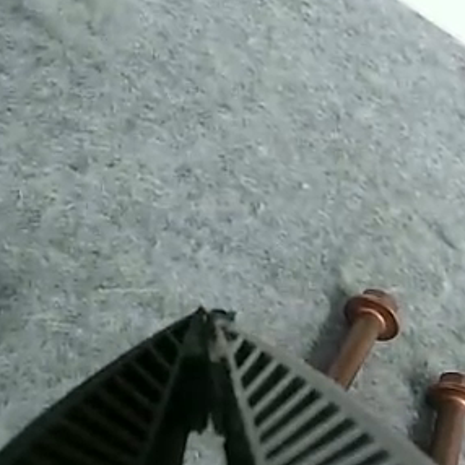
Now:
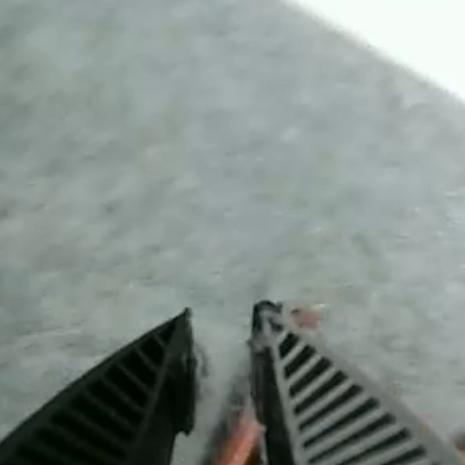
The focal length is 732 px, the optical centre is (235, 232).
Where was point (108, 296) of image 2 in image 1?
[180, 260]
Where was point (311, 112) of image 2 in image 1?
[387, 93]
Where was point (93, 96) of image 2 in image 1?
[170, 57]
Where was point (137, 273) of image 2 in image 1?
[210, 239]
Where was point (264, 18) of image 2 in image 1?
out of view
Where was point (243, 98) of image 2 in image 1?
[319, 72]
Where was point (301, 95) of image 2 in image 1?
[378, 74]
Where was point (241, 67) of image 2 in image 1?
[318, 41]
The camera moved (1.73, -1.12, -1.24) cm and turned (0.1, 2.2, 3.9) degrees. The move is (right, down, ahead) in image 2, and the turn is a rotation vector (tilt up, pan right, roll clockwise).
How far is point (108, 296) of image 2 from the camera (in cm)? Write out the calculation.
Match in image 1: (180, 260)
Lens distortion: small
Corrected for the turn = (180, 260) rotated by (-0.1, -2.2, -3.9) degrees = (154, 266)
Shift in x = 154 - 108 = 46 px
Pixels from centre = 154 - 235 = -81 px
Depth = (focal length * move right - pixels from centre * move ahead) / shift = (732 * 1.73 - (-81) * (-1.24)) / 46 = (1266.36 - 100.44) / 46 = 1165.92 / 46 = 25.3 cm
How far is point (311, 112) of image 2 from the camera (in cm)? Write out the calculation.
Match in image 1: (387, 93)
Lens distortion: small
Corrected for the turn = (387, 93) rotated by (-0.1, -2.2, -3.9) degrees = (348, 86)
Shift in x = 348 - 311 = 37 px
Pixels from centre = 348 - 235 = 113 px
Depth = (focal length * move right - pixels from centre * move ahead) / shift = (732 * 1.73 - 113 * (-1.24)) / 37 = (1266.36 - (-140.12)) / 37 = 1406.48 / 37 = 38.0 cm
